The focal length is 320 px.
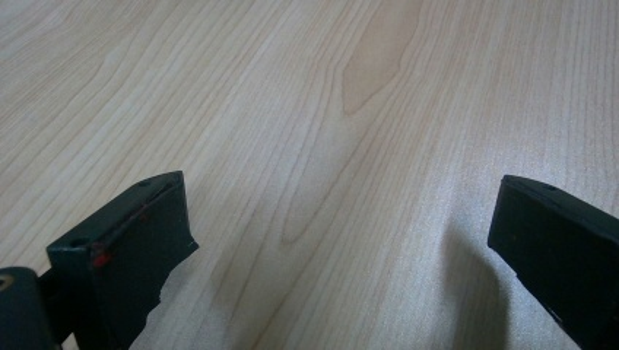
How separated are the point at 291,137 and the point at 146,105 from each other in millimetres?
71

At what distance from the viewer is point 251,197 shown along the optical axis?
0.118 metres

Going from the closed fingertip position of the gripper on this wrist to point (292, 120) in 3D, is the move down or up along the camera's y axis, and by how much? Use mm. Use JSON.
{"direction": "up", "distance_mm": 30}

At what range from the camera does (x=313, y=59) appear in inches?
5.85

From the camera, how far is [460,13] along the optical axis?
154 mm

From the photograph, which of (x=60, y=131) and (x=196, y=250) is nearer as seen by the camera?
(x=196, y=250)

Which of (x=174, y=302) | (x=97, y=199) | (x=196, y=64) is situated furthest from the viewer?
(x=196, y=64)

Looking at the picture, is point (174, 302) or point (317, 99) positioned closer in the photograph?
point (174, 302)

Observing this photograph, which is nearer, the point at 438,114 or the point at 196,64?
the point at 438,114

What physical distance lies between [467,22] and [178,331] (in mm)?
177

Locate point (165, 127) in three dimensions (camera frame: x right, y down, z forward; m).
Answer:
(-0.063, -0.021, 0.138)

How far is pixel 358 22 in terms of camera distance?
0.158 m

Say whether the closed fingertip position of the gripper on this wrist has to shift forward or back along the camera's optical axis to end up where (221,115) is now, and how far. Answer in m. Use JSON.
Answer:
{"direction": "forward", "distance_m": 0.024}

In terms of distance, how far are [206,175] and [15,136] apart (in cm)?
9.8

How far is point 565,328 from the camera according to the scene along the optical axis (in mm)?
68

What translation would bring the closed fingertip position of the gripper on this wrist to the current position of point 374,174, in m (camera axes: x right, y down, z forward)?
(0.014, -0.008, 0.004)

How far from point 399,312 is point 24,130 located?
6.99 inches

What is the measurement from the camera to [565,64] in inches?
5.24

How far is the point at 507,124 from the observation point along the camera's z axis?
12.2cm

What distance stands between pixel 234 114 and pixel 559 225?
0.117 m

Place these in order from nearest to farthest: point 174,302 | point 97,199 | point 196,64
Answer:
point 174,302, point 97,199, point 196,64

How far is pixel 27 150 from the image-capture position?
139mm

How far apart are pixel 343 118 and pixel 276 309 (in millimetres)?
77

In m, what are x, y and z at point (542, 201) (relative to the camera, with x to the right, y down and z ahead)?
(0.053, 0.006, 0.071)

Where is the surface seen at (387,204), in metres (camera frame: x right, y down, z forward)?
(0.027, 0.010, 0.111)

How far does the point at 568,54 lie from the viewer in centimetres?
13.6

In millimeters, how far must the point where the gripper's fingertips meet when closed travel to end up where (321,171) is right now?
12
